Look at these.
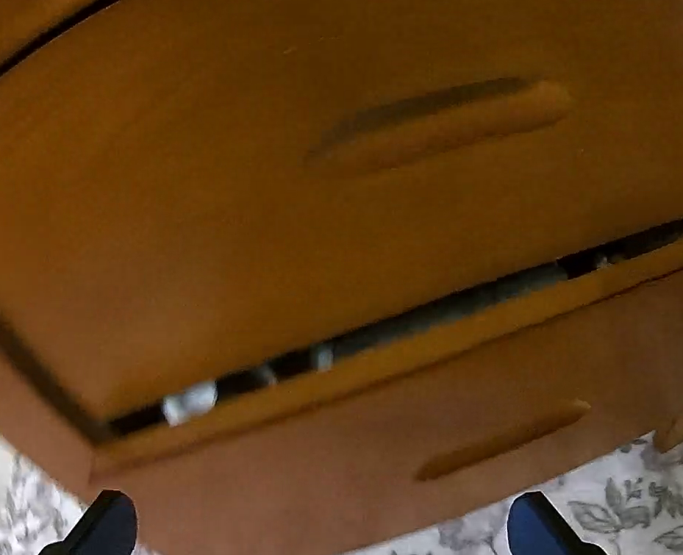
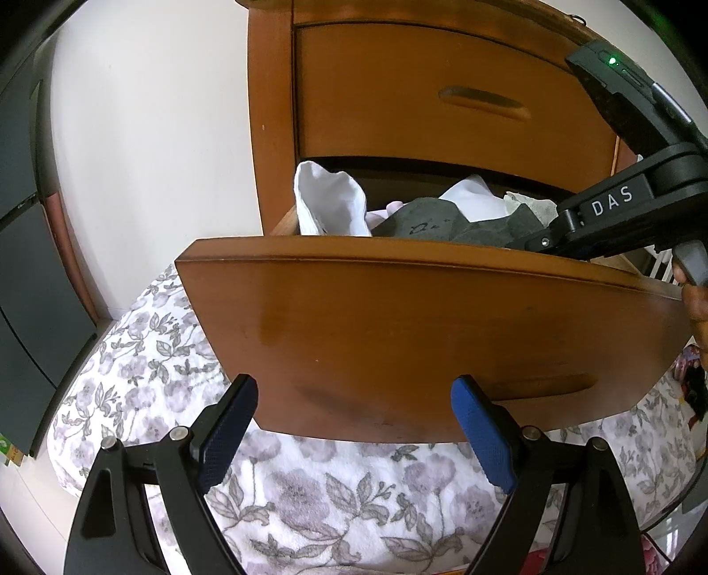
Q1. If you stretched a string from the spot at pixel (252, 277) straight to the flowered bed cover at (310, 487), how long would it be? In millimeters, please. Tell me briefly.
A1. Looks like 258 mm.

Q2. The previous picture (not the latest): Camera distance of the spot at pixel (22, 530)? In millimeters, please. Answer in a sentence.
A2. The depth is 417 mm.

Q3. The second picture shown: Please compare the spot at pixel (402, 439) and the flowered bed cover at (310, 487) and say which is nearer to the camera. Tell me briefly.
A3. The spot at pixel (402, 439), I think.

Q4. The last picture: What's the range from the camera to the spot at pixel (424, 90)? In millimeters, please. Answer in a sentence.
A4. The camera is 190 mm from the spot at pixel (424, 90).

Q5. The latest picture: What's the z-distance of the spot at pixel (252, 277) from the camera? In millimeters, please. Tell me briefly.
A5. Roughly 94 mm from the viewpoint.

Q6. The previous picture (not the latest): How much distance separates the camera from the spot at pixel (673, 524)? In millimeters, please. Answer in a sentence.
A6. I'd estimate 228 mm.

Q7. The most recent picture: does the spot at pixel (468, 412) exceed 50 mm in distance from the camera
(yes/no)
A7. yes

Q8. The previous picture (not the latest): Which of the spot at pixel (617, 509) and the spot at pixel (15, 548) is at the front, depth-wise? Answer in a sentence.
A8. Pretty sure it's the spot at pixel (617, 509).

